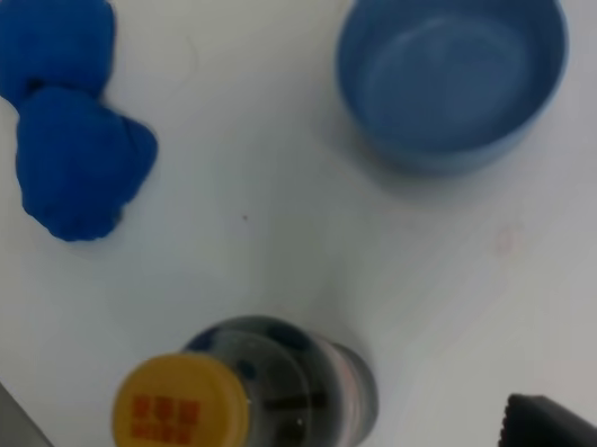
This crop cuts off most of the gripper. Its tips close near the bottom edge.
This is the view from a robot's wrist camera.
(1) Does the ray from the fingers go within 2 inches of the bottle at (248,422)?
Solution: yes
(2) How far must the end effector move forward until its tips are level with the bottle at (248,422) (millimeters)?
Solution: 46 millimeters
